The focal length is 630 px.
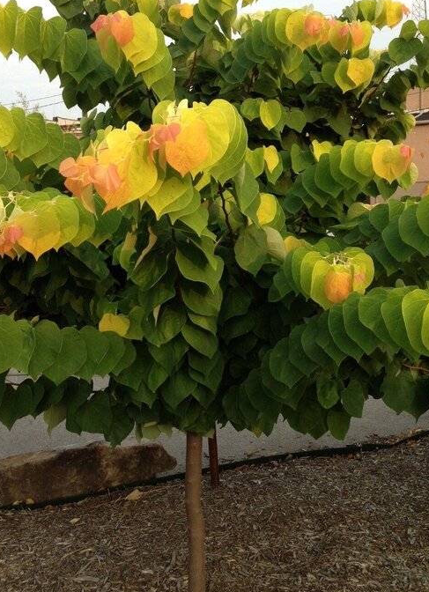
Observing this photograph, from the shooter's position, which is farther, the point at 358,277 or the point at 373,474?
the point at 373,474

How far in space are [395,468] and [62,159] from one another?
11.5ft

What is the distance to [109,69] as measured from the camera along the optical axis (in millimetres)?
2121

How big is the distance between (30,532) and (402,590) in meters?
2.08

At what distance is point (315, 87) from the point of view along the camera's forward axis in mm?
2567

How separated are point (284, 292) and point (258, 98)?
3.73 ft

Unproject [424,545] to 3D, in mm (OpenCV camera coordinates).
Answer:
(1094, 1302, 3378)

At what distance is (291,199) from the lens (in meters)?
2.33

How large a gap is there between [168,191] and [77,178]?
0.17m

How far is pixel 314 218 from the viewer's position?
250 cm

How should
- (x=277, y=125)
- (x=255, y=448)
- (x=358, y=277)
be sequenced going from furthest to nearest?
(x=255, y=448), (x=277, y=125), (x=358, y=277)

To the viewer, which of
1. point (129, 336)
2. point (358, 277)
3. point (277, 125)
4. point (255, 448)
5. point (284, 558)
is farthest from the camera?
point (255, 448)

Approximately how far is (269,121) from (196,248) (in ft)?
2.97

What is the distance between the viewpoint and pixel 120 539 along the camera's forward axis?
11.7 feet

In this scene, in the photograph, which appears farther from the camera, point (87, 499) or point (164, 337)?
point (87, 499)

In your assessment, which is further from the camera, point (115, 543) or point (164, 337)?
point (115, 543)

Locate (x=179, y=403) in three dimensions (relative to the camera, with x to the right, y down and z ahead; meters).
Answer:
(-0.11, 0.32, 1.92)

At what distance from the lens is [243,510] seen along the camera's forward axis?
3778 millimetres

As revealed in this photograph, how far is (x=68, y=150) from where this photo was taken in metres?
1.88

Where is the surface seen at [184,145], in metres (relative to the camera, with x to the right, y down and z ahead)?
(-0.05, -0.26, 1.07)

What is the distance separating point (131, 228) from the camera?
64.3 inches

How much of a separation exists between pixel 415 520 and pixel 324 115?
2.36m

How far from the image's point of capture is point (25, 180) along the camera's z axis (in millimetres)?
1895
